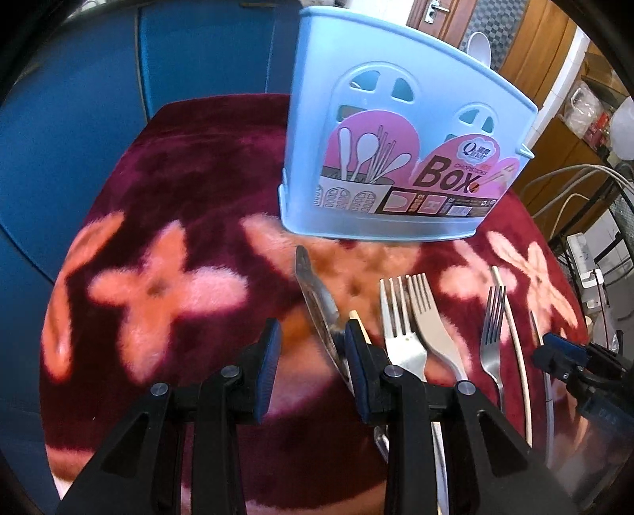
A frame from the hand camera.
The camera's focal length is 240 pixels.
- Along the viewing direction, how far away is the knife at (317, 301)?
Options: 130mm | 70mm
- 130mm
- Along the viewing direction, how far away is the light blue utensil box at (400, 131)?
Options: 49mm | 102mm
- 102mm
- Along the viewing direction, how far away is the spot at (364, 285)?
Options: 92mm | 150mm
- 150mm
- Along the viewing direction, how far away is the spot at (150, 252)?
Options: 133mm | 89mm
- 133mm
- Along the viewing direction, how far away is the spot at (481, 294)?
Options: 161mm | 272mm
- 161mm
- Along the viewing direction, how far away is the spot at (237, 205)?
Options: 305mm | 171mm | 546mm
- 171mm
